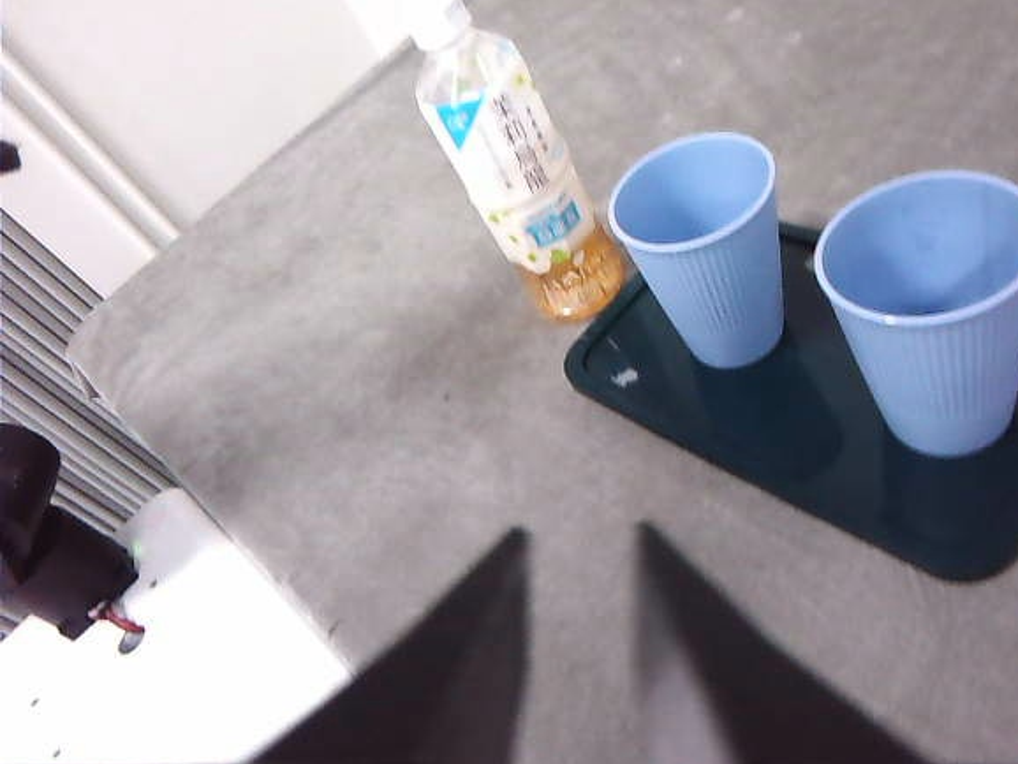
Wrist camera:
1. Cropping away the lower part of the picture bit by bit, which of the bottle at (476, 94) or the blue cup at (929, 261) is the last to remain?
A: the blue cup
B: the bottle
B
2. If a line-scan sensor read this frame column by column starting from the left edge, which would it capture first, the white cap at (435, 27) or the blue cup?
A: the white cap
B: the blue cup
A
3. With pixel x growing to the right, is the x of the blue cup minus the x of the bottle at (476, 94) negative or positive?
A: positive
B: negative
A
